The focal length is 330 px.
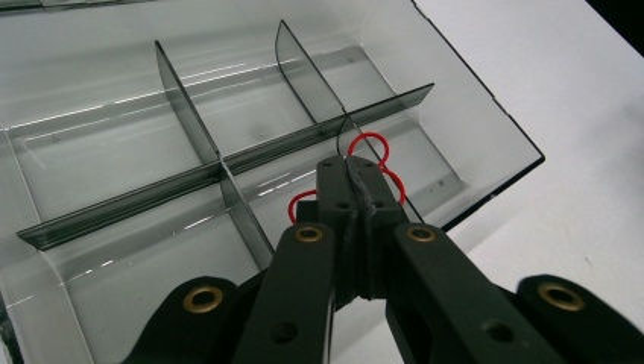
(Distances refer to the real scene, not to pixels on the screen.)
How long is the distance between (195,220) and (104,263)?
33 millimetres

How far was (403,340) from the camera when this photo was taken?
0.07 m

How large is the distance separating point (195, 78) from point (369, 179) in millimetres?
106

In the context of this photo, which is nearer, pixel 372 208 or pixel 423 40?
pixel 372 208

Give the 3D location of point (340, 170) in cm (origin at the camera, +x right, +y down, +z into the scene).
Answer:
(0.6, -0.4, 11.0)

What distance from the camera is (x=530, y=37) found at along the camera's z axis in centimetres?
27.9

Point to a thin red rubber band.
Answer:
(369, 143)

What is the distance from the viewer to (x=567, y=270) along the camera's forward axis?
0.18m

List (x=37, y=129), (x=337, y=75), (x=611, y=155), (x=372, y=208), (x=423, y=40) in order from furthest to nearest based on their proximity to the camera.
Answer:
1. (x=611, y=155)
2. (x=337, y=75)
3. (x=423, y=40)
4. (x=37, y=129)
5. (x=372, y=208)

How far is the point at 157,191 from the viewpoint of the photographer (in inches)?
4.38

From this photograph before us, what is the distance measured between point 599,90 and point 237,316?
34.7 cm

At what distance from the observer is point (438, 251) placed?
0.07 meters

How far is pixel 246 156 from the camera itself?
12.5cm

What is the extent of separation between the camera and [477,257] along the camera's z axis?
163 mm

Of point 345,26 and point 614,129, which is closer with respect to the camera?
point 345,26

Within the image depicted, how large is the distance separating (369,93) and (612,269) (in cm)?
17.4

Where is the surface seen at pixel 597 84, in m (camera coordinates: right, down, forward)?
(0.237, -0.084, 0.281)

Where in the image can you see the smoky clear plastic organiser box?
[486,163]

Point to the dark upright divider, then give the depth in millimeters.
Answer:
(334, 132), 152 millimeters

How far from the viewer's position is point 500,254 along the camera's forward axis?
6.62 inches
